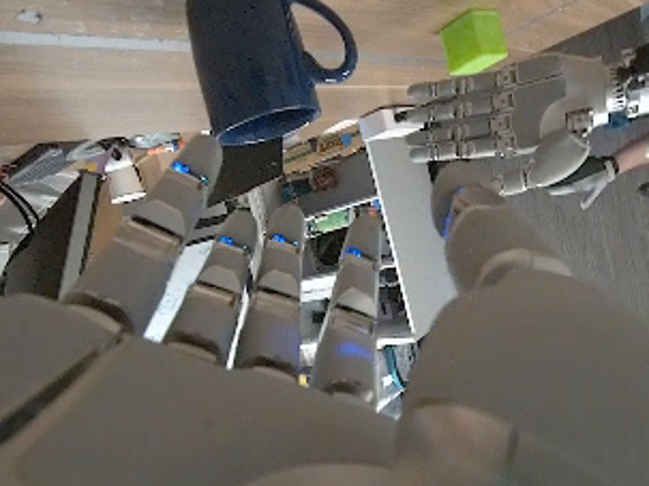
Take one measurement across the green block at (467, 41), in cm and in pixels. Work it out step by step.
Actual span ≈ 6.8 cm
Opposite edges: (445, 47), (501, 34)
Span in pixels = √((501 − 445)² + (47 − 34)²) = 57 px
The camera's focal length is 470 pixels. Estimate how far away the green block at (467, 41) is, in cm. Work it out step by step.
Depth = focal length × actual span / span in pixels = 470 × 6.8 / 57 = 56.1 cm
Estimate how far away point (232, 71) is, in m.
0.317
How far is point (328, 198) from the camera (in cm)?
280.3
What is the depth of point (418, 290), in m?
2.259
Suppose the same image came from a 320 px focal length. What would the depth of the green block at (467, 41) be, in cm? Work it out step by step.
Depth = focal length × actual span / span in pixels = 320 × 6.8 / 57 = 38.2 cm
